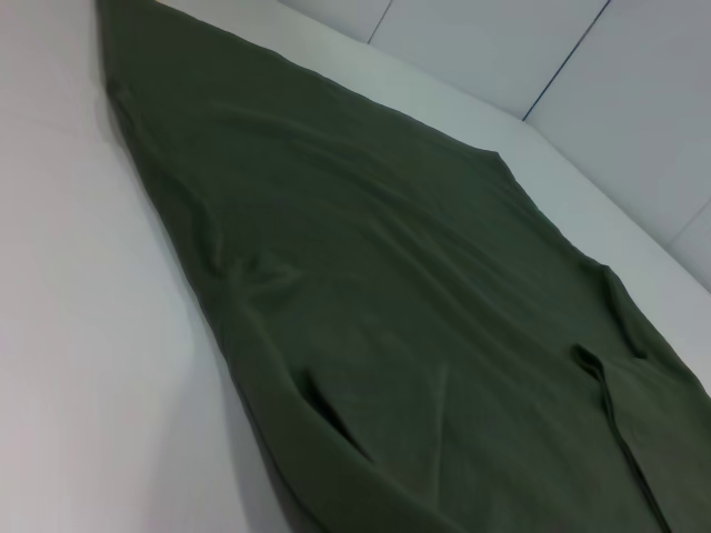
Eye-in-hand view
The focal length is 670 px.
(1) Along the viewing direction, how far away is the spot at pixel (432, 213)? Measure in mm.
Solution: 588 mm.
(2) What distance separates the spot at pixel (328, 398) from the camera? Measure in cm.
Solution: 30.2 cm.
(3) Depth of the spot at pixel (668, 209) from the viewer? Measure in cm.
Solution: 103.8 cm.
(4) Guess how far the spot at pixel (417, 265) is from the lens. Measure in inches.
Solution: 18.9 in.
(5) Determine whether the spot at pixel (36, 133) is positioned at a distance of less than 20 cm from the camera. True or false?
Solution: False.
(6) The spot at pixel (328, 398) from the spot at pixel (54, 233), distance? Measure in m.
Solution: 0.143 m.
